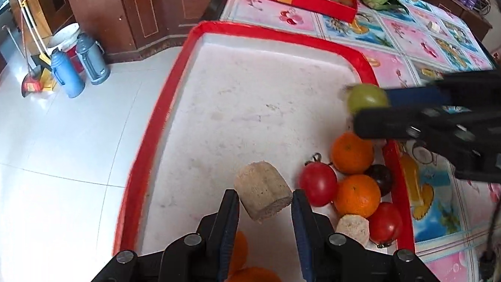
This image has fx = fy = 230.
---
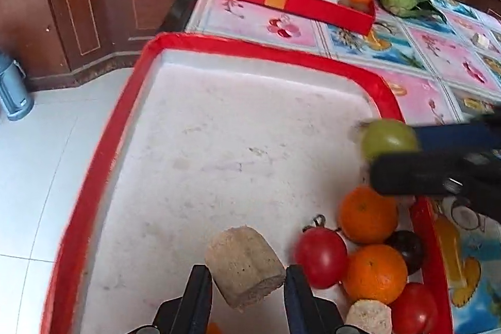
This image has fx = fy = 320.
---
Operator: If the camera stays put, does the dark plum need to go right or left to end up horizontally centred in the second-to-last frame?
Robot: Left.
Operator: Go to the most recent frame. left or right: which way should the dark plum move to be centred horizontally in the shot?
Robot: Left.
